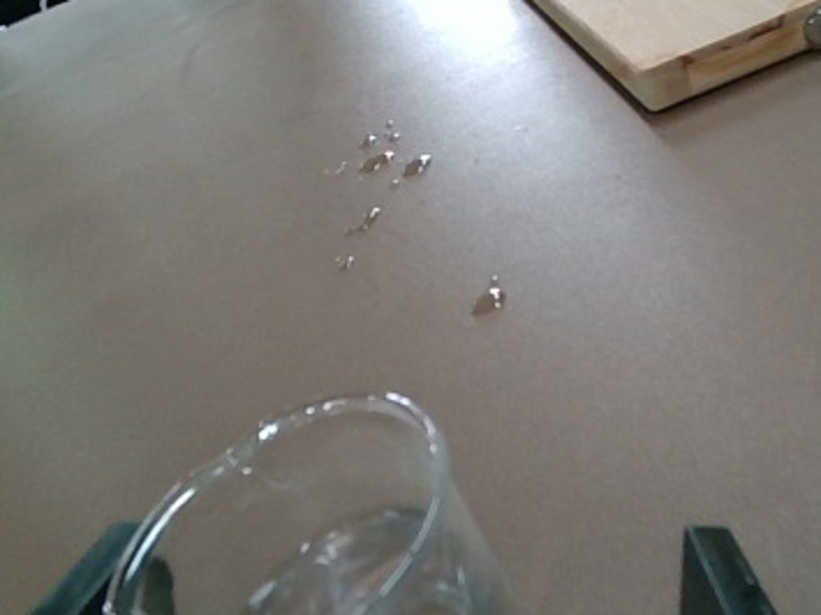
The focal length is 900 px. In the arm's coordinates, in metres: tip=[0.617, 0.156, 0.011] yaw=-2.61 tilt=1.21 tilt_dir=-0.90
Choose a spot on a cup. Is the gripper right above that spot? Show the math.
Cup: pixel (334, 599)
Spot straight below the gripper: (430, 546)
Error right in the image ≈ -0.014 m
Error up in the image ≈ -0.012 m
Image right, in the arm's axes = (cos(yaw), sin(yaw)) = (cos(-2.61), sin(-2.61)) = (-0.862, -0.507)
Image up, in the arm's axes = (-sin(yaw), cos(yaw)) = (0.507, -0.862)
Move = error right · image right + error up · image up = -0.014 · (-0.862, -0.507) + (-0.012) · (0.507, -0.862) = (0.006, 0.017) m
Target = tip + move = (0.617, 0.156) + (0.006, 0.017) = (0.623, 0.173) m
Length of the move = √(0.006² + 0.017²) = 0.018 m
Lined up (within 0.02 m)? 0.018 < 0.02, so yes
